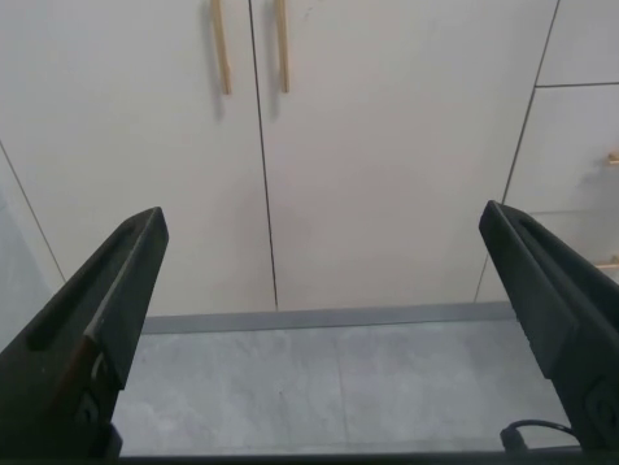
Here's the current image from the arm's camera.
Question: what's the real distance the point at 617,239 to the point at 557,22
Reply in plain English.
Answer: Roughly 46.6 cm.

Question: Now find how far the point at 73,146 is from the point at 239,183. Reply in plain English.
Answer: Approximately 26.2 cm.

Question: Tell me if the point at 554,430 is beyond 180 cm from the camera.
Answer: no

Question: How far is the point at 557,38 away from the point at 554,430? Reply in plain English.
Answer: It comes to 65.1 cm.

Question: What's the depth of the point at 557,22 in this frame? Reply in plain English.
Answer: 57.8 cm or so.

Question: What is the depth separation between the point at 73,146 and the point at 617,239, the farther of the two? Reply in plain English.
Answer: That's about 18.7 cm.

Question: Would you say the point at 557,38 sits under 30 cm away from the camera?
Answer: no

